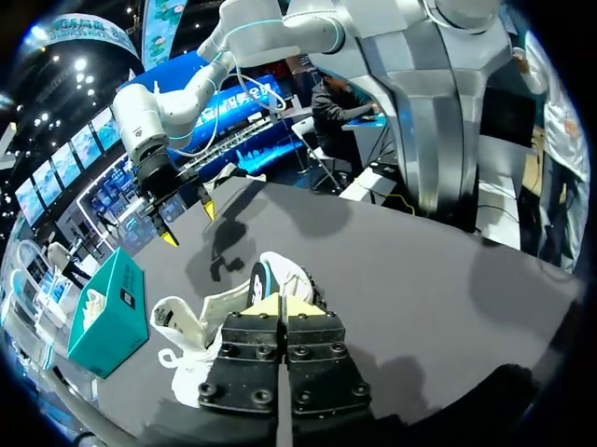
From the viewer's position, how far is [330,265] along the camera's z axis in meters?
0.34

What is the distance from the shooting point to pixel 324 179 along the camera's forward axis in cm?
222.7

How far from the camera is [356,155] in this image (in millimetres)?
1390

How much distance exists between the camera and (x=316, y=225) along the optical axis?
1.453ft

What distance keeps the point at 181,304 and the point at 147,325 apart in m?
0.36

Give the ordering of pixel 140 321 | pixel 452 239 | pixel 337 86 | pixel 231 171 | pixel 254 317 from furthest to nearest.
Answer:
pixel 231 171, pixel 337 86, pixel 140 321, pixel 452 239, pixel 254 317

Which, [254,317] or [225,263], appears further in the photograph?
[225,263]

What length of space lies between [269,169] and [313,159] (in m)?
1.02

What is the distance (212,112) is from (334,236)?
235.1 cm

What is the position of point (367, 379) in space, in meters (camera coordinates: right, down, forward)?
(0.093, 0.194, 0.173)

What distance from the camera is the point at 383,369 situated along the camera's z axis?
0.574ft

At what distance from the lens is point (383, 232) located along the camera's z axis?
0.35 meters

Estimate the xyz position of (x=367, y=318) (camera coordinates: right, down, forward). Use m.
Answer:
(0.106, 0.135, 0.242)

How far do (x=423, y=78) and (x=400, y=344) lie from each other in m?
0.52

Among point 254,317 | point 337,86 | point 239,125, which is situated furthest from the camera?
point 239,125

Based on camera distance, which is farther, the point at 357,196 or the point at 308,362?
the point at 357,196

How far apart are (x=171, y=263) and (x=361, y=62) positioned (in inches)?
32.83

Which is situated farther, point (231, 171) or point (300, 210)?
point (231, 171)

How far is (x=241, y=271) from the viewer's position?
1.369ft

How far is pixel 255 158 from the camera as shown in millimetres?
2517

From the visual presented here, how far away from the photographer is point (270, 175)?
276.2cm

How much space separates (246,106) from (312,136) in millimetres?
1083

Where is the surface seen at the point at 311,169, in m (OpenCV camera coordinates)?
(0.252, -0.709, 2.526)
